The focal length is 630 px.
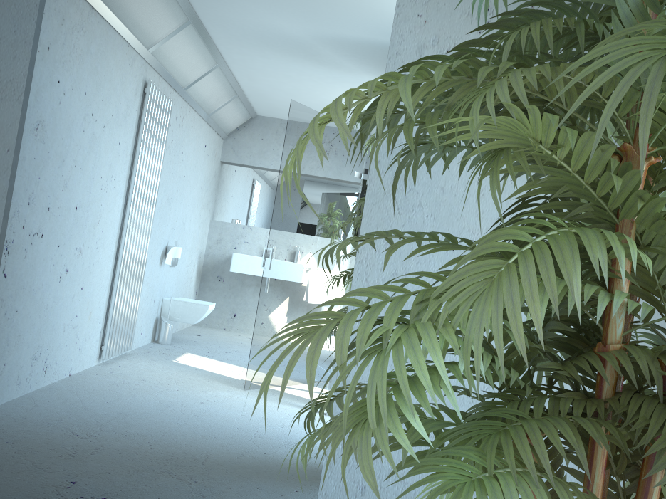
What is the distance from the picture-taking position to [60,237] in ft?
6.46

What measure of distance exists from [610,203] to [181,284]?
1.43 meters

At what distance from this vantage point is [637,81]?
821 mm

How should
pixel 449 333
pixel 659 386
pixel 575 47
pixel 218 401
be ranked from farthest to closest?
pixel 218 401
pixel 575 47
pixel 659 386
pixel 449 333

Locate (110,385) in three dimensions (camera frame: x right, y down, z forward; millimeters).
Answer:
(-687, 421, 1955)

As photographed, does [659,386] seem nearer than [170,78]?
Yes

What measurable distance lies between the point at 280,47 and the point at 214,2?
25 centimetres

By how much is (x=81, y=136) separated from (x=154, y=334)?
66 centimetres

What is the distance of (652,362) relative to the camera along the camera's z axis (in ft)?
2.47

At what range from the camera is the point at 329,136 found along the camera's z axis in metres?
1.96

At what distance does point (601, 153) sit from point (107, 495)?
1.81 meters

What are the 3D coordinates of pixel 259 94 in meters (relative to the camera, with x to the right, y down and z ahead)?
(-0.23, -0.48, 1.97)

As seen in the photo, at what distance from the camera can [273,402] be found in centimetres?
195

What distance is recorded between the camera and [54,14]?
198cm

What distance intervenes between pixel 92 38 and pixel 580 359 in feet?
5.81

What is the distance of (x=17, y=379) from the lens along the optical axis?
1.96m

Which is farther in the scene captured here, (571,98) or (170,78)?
(170,78)

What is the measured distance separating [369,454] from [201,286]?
1.41 m

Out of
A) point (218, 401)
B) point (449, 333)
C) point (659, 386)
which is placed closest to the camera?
point (449, 333)

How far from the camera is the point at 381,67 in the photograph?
1.96 m

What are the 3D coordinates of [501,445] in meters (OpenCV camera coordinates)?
(0.21, 0.24, 0.77)

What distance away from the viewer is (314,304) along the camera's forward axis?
195 cm
